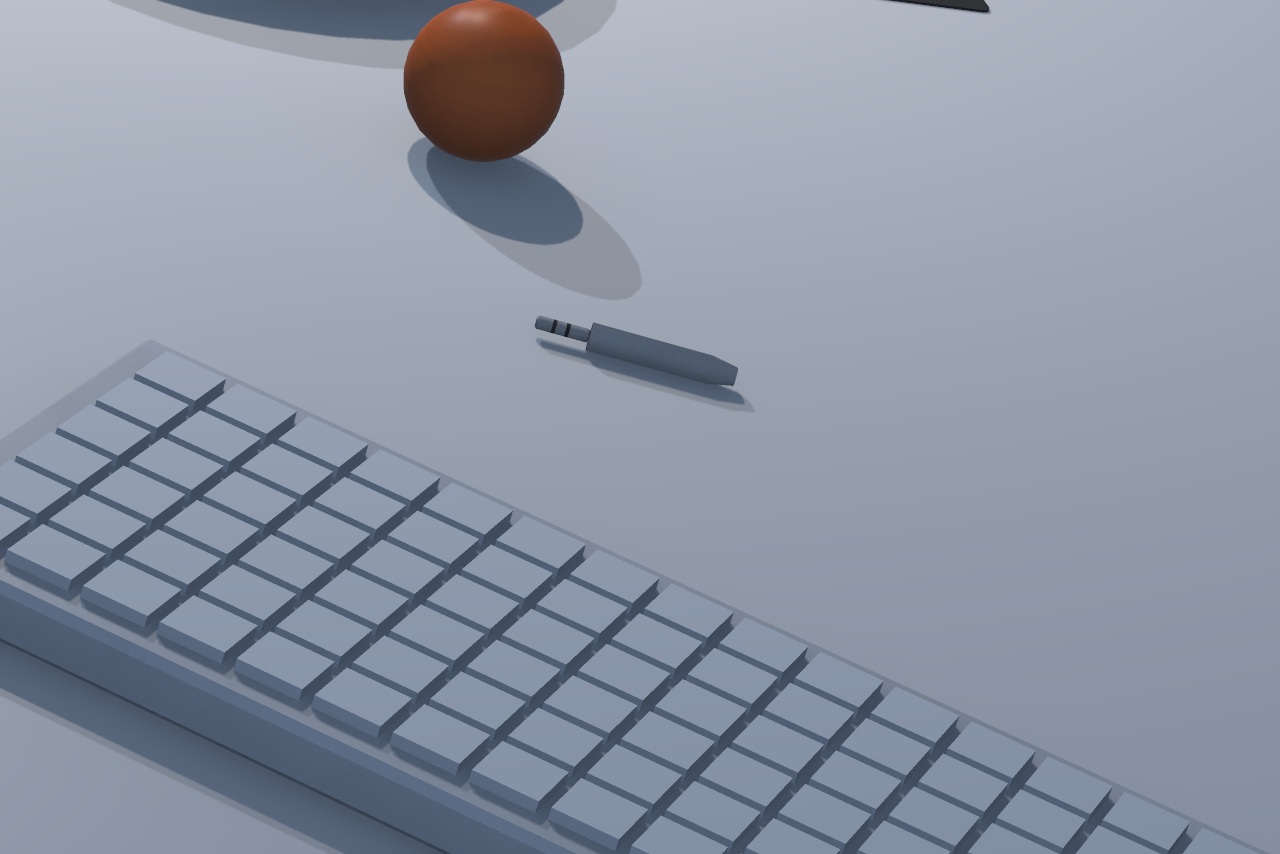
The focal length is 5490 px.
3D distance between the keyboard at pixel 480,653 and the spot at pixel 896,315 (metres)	0.3
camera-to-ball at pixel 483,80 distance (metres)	1.4
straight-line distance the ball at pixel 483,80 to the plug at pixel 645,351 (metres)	0.1
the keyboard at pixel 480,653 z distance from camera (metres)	1.2
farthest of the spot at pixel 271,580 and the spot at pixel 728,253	spot at pixel 728,253
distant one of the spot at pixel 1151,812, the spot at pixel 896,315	spot at pixel 896,315
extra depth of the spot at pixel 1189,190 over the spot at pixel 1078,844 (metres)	0.4
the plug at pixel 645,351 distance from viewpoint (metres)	1.4
